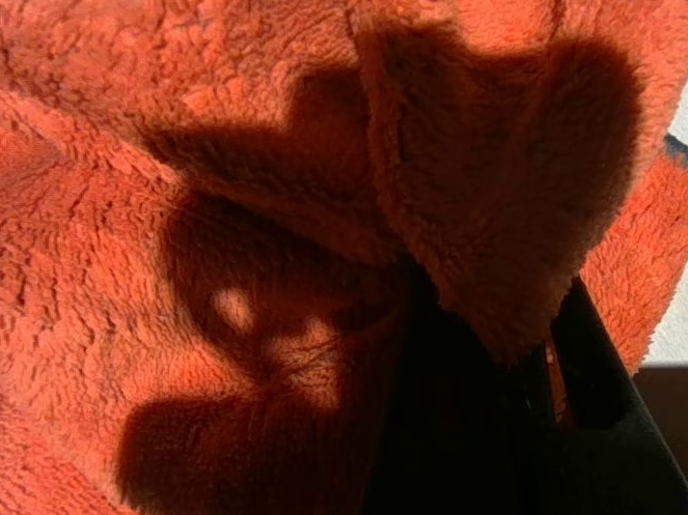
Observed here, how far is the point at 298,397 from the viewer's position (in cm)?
11.2

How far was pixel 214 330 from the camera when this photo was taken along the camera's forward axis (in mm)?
118

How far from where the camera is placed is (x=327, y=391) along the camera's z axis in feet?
0.37

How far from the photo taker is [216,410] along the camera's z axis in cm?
11.9

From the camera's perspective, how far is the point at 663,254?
0.395 ft

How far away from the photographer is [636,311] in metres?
0.12

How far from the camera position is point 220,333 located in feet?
0.39

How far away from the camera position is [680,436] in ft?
0.47
